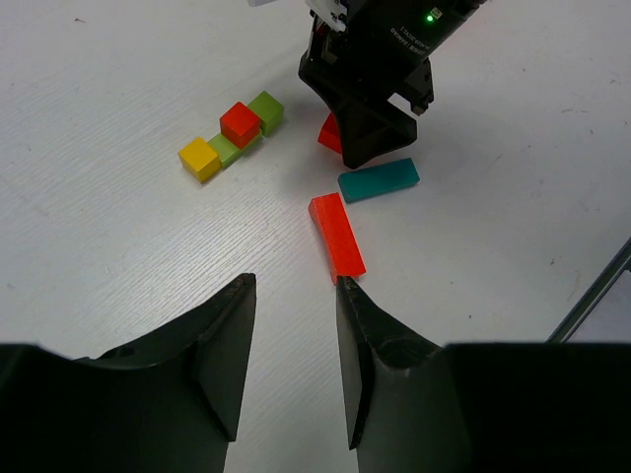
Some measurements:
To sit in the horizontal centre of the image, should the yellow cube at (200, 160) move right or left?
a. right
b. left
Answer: a
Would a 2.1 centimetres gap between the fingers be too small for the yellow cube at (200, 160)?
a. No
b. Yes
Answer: b
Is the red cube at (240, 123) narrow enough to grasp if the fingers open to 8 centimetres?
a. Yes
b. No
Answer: a
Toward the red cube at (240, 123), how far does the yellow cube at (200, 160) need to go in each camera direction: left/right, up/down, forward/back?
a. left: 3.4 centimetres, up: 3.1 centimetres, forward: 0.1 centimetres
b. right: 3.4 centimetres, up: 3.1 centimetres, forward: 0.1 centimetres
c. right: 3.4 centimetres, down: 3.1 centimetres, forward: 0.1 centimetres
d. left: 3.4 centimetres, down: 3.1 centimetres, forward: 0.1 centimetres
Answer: b
